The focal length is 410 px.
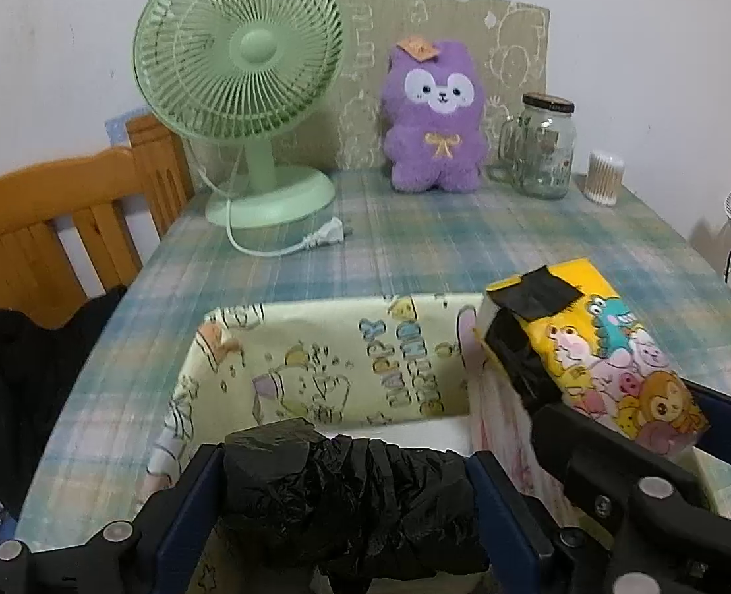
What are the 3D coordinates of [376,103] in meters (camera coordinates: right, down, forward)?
(0.019, -0.286, 0.548)

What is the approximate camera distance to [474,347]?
0.186 meters

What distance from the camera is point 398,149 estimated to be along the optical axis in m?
0.502

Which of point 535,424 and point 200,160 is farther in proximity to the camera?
point 200,160

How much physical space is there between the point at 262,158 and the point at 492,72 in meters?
0.359

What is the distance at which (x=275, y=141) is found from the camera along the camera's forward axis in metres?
0.572

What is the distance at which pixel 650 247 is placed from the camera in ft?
1.380

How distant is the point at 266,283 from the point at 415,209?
0.211 m

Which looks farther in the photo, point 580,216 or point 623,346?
point 580,216

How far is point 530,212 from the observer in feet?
1.573

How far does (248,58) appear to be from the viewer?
311 millimetres

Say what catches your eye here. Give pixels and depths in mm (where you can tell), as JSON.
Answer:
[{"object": "dark garment", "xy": [8, 373], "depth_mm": 474}, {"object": "glass jar", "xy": [542, 155]}, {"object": "green fan", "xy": [240, 49], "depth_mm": 303}, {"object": "fabric bin", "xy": [325, 359], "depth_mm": 187}, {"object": "purple plush", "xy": [437, 116], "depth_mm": 471}, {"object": "desk", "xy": [470, 241], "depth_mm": 418}]

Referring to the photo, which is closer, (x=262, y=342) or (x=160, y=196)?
(x=262, y=342)

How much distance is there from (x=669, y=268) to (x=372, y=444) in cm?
45.3

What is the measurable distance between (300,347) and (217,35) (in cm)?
30.3

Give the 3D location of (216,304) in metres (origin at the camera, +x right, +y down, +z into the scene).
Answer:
(-0.133, 0.005, 0.347)

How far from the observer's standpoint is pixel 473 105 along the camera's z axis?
48.0cm

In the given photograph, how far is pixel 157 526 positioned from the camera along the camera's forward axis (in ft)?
0.218
